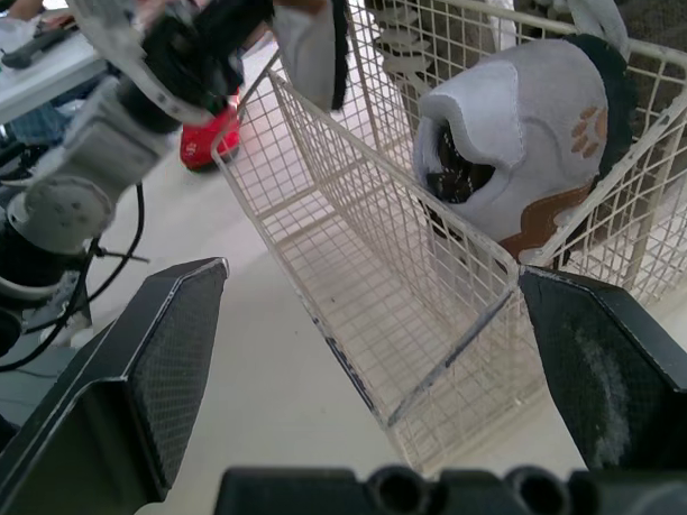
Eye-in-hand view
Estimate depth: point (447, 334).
0.304 m.
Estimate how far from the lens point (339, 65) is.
0.252 m.
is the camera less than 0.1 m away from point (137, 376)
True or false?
True.
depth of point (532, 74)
0.139 m.
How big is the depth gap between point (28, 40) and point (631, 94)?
0.966 m.
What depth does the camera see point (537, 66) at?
0.140 m.
